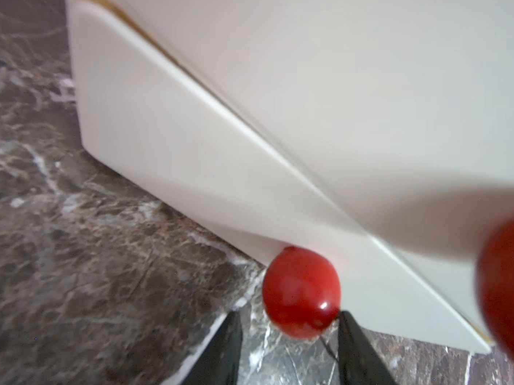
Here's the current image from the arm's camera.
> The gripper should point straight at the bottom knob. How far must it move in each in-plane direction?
4 millimetres right, 17 millimetres up
